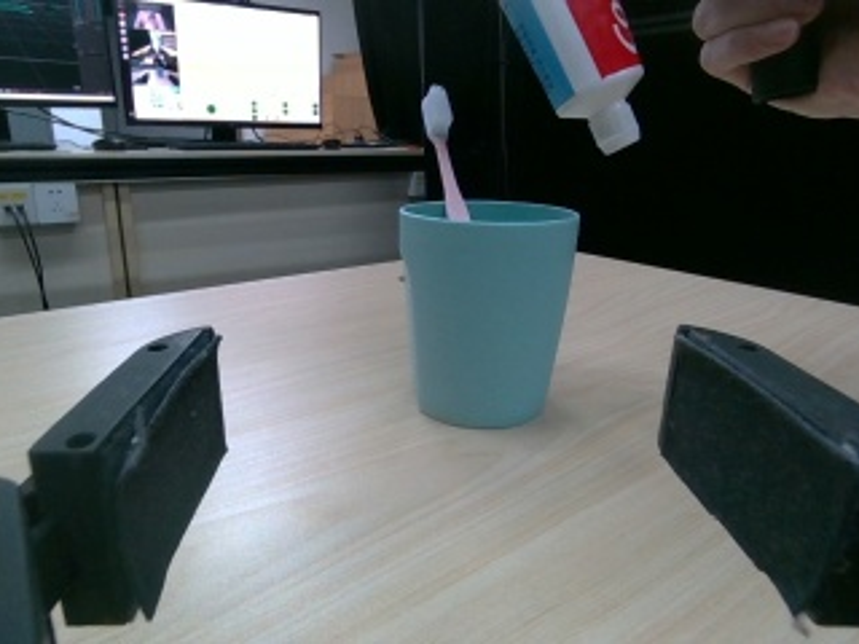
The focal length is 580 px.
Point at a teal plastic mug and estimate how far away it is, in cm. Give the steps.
Pixel: (489, 264)
Endpoints: (409, 315), (562, 315)
Size in pixels = 562 - 409 = 153 px
True size ≈ 7.1 cm
Distance from the camera = focal length * true size / size in pixels = 580 * 7.1 / 153 = 26.9 cm
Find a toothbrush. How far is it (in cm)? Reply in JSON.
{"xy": [436, 105], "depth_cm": 32.1}
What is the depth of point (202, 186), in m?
1.451
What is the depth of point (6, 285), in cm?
123.7
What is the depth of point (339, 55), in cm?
292.9
